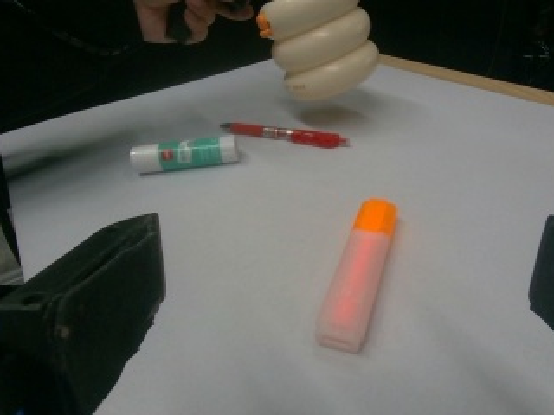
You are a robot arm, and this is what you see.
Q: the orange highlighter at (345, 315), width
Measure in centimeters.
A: It measures about 2.5 cm.
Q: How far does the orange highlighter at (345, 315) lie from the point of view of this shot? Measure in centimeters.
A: 19.3 cm, roughly.
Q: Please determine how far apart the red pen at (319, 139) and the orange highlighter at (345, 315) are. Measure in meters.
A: They're about 0.216 m apart.
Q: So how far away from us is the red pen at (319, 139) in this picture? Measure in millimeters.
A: I'd estimate 370 mm.
